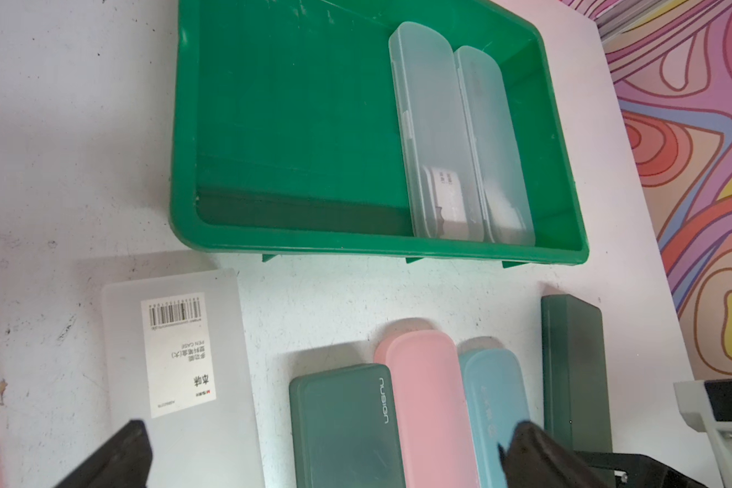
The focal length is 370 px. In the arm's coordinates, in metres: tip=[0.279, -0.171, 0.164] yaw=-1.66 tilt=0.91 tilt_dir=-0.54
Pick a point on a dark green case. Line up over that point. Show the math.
Dark green case: pixel (345, 437)
Spot straight below the gripper: (213, 401)
Error right in the picture ≈ 0.085 m
Error up in the picture ≈ -0.023 m
Picture right, in the arm's axes = (cos(yaw), sin(yaw)) = (cos(-1.66), sin(-1.66)) = (-0.089, -0.996)
Picture up, in the arm's axes = (-sin(yaw), cos(yaw)) = (0.996, -0.089)
Move = error right * picture right + error up * picture up = 0.085 * (-0.089, -0.996) + (-0.023) * (0.996, -0.089) = (-0.030, -0.083) m
Target = tip + move = (0.279, -0.171) + (-0.030, -0.083) = (0.249, -0.254) m
Distance to move = sqrt((-0.030)^2 + (-0.083)^2) = 0.088 m
Lined up to begin with (within 0.02 m)? 0.088 >= 0.02, so no
